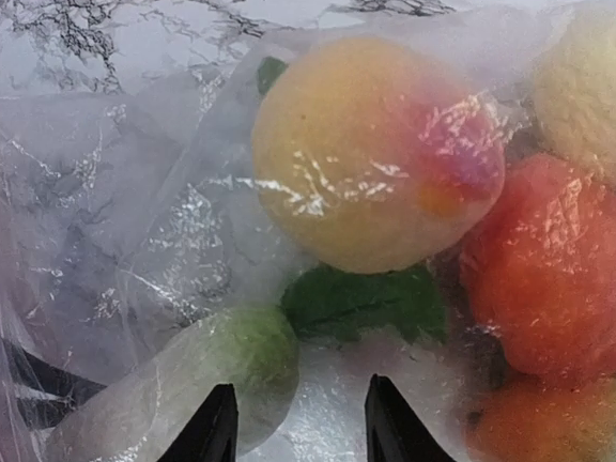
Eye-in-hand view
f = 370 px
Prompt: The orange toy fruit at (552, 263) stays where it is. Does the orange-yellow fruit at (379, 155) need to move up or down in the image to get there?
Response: down

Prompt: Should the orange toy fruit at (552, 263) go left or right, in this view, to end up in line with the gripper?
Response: left

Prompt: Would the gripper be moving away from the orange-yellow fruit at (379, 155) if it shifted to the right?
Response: No.

